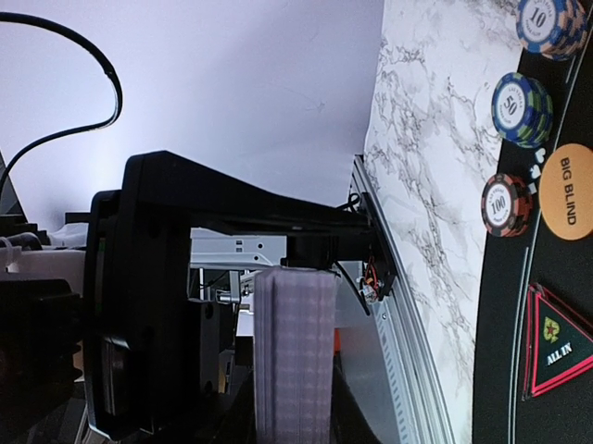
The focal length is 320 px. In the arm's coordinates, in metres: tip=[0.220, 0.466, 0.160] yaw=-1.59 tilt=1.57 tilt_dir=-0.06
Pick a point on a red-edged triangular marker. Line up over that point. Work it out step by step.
Red-edged triangular marker: at (554, 330)
Spot straight below the gripper: (590, 342)
Gap right in the image ≈ -0.008 m
Gap up in the image ≈ 0.021 m
Image right, in the arm's axes = (cos(yaw), sin(yaw)) = (cos(-1.59), sin(-1.59)) = (-0.019, -1.000)
Image up, in the arm's axes = (-sin(yaw), cos(yaw)) = (1.000, -0.019)
Move = gap right * image right + gap up * image up = -0.008 * (-0.019, -1.000) + 0.021 * (1.000, -0.019) = (0.021, 0.008) m
New position = tip + move = (0.220, 0.466) + (0.021, 0.008) = (0.241, 0.474) m
Distance to move = sqrt(0.021^2 + 0.008^2) = 0.022 m
Lined up already (within 0.02 m)? 0.022 >= 0.02, so no
